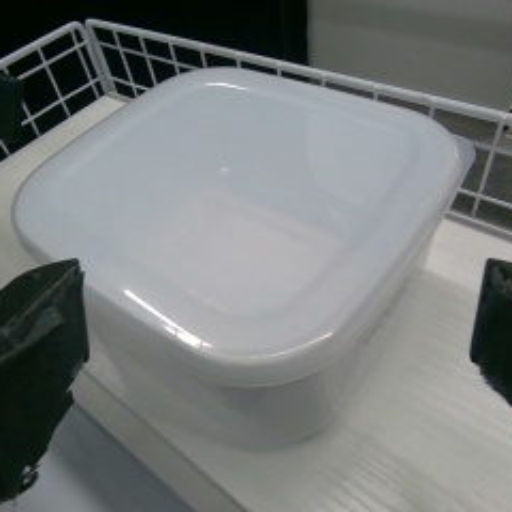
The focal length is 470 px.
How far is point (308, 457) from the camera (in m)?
0.147
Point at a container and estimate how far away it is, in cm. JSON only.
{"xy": [242, 203], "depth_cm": 14.6}
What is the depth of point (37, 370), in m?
0.071
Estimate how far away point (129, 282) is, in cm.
12.8
